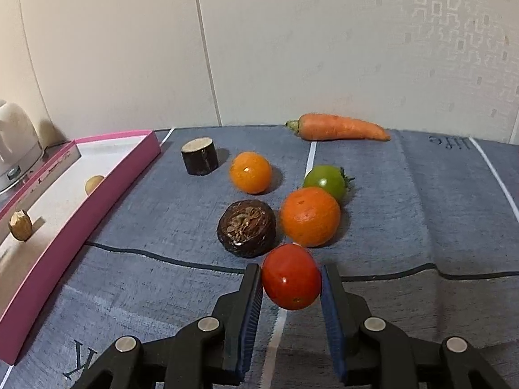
In terms of distance from the viewer, the red tomato at (290, 272) is, compared with the carrot at (312, 126), closer.
toward the red tomato at (290, 272), the camera-relative depth direction for the green tomato at (324, 177): closer
For the red tomato at (290, 272) versus the green tomato at (324, 177) in the camera frame, the vertical direction is down.
The answer for where the red tomato at (290, 272) is vertically in the image relative to the carrot at (312, 126) is down.
